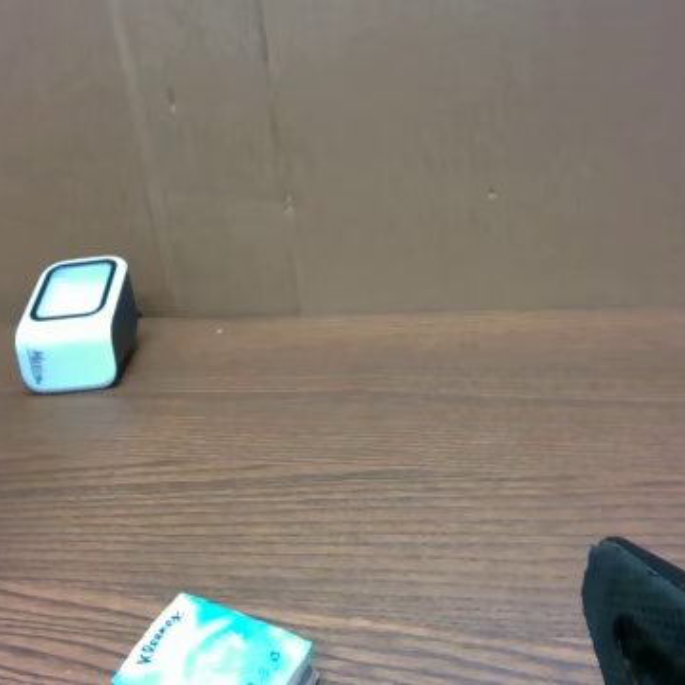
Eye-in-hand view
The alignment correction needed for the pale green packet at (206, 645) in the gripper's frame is 3.7 cm left and 15.9 cm down.
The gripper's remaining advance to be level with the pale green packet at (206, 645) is 11.4 cm.
